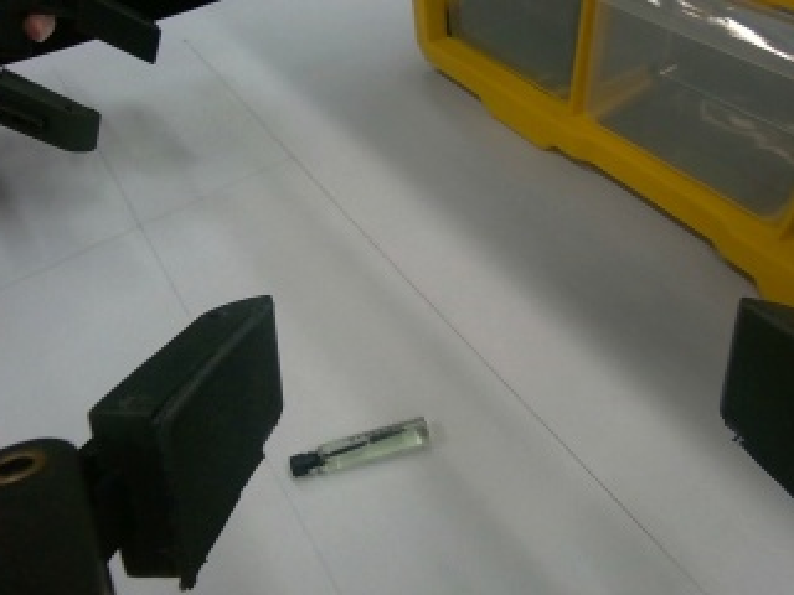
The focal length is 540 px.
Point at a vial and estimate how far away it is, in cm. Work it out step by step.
Pixel: (363, 447)
Edge pixels: (292, 466), (426, 431)
Apparent size = √((426 − 292)² + (466 − 431)²) = 138 px
Real size ≈ 5.1 cm
Distance from the camera = focal length × real size / apparent size = 540 × 5.1 / 138 = 20.0 cm
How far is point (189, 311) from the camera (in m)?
0.252
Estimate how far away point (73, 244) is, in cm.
28.3
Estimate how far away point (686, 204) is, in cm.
24.9
